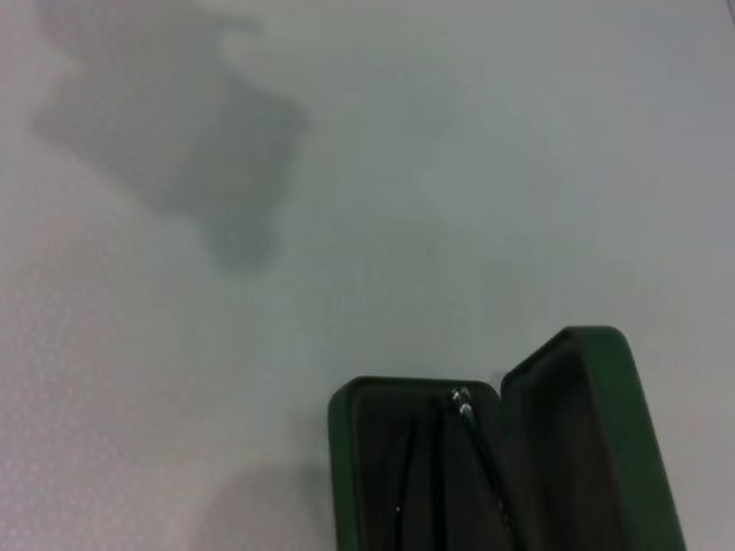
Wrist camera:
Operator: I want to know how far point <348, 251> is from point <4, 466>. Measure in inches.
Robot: About 5.8 in
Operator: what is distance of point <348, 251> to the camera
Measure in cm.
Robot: About 29.5 cm
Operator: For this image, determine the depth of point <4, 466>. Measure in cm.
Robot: About 20.9 cm
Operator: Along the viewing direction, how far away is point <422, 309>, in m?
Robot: About 0.299 m
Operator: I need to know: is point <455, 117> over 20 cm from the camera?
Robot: Yes
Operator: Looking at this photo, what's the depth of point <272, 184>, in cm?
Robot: About 29.1 cm
